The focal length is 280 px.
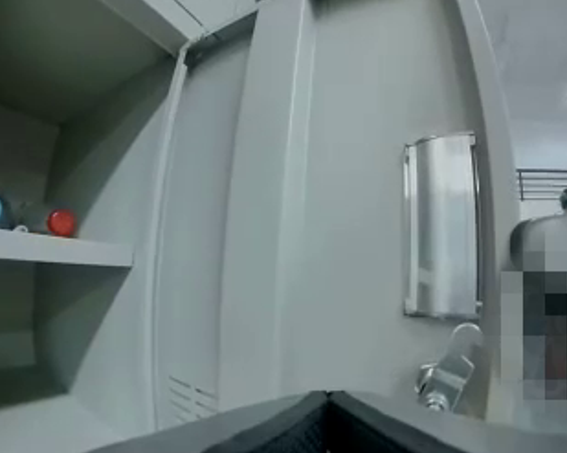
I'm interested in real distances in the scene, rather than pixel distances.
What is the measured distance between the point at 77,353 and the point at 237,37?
1.391 ft

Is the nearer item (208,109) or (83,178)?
(208,109)

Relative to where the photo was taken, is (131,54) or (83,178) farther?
(83,178)

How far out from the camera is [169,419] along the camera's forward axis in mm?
210

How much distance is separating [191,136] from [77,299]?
0.26 m

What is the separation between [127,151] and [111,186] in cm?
4.6

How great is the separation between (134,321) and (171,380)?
0.232ft

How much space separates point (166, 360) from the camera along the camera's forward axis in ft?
0.72

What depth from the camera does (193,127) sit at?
0.866 ft

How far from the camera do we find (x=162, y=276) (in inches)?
9.41

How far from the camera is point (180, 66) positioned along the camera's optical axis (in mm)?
256

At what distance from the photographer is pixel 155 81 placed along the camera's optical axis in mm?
312

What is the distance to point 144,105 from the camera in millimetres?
314

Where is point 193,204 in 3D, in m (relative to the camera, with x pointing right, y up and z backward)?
(-0.080, 0.020, -0.248)

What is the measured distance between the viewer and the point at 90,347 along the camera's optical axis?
0.29 metres

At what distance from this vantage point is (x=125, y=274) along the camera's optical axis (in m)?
0.27

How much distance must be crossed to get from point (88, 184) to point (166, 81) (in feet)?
0.58

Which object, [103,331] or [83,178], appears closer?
[103,331]

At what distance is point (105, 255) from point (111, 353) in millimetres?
115

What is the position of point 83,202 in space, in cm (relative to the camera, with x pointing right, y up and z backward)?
(-27.6, 3.8, -35.1)

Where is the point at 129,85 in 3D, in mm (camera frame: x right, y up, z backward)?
(-212, 194, -346)
